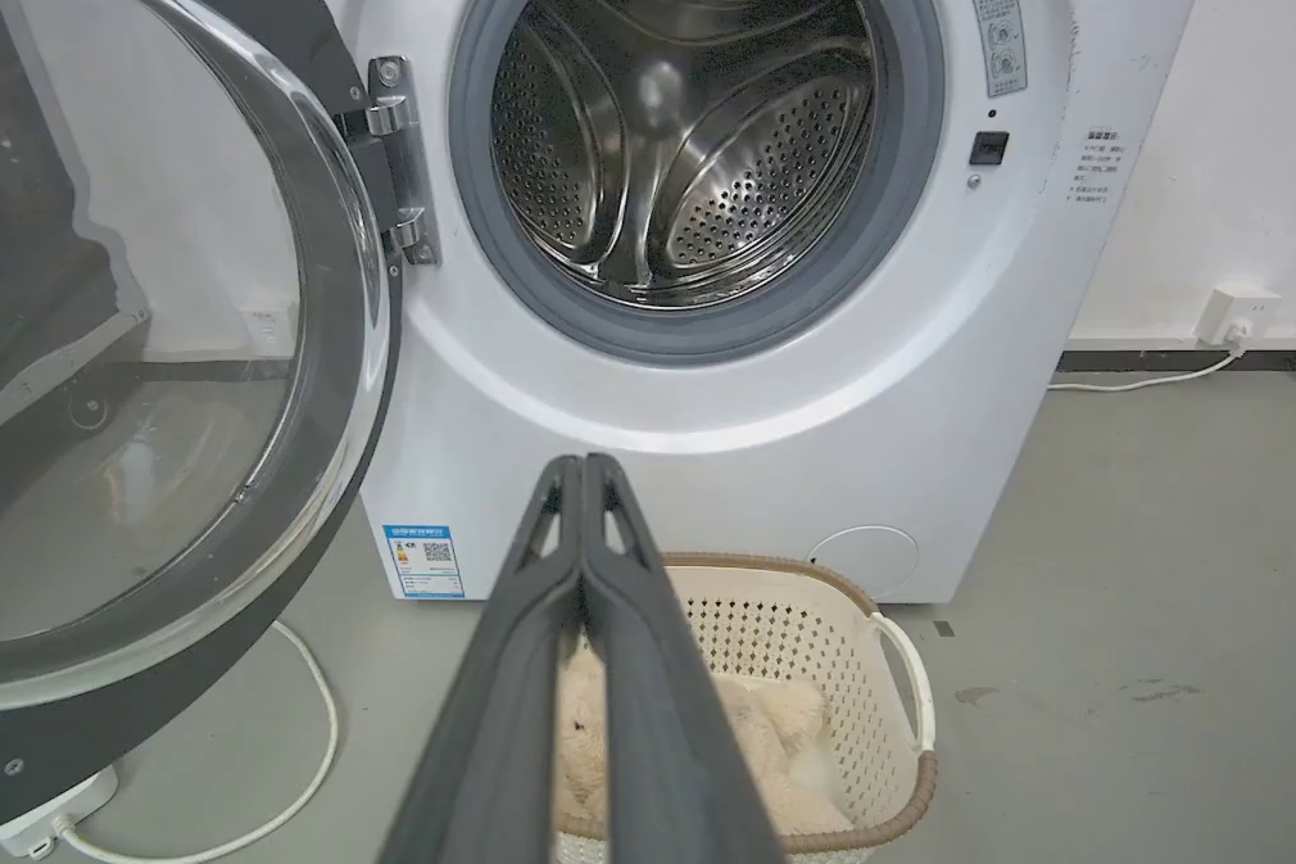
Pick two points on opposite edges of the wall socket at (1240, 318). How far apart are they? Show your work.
Real span ≈ 10.7 cm
Edges: (1206, 305), (1266, 329)
Span in the image = sqrt((1266 - 1206)^2 + (329 - 305)^2) = 65 px
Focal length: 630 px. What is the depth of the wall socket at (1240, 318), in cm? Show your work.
Depth = focal length * real span / span in the image = 630 * 10.7 / 65 = 103.7 cm
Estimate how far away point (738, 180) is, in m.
0.76
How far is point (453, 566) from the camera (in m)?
0.66
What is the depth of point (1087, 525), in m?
0.79
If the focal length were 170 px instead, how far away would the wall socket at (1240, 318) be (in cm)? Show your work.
Depth = focal length * real span / span in the image = 170 * 10.7 / 65 = 28.0 cm
